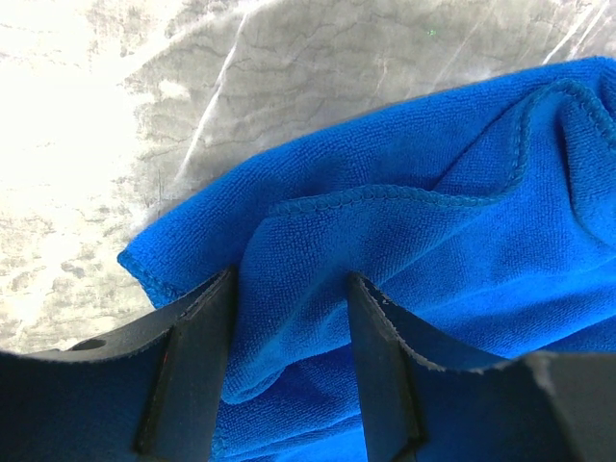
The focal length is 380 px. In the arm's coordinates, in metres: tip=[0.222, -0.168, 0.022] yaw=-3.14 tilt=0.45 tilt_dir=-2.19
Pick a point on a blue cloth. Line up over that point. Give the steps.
Blue cloth: pixel (469, 196)
Spot straight below the gripper: (291, 278)
Error right in the image ≈ 0.062 m
Error up in the image ≈ 0.035 m
Image right, in the arm's axes = (cos(yaw), sin(yaw)) = (cos(-3.14), sin(-3.14)) = (-1.000, -0.002)
Image up, in the arm's axes = (-sin(yaw), cos(yaw)) = (0.002, -1.000)
Move = error right × image right + error up × image up = 0.062 × (-1.000, -0.002) + 0.035 × (0.002, -1.000) = (-0.062, -0.035) m
New position = tip + move = (0.222, -0.168) + (-0.062, -0.035) = (0.160, -0.203) m
Length of the move = √((-0.062)² + (-0.035)²) = 0.071 m
Lined up already (within 0.02 m)? 0.071 ≥ 0.02, so no
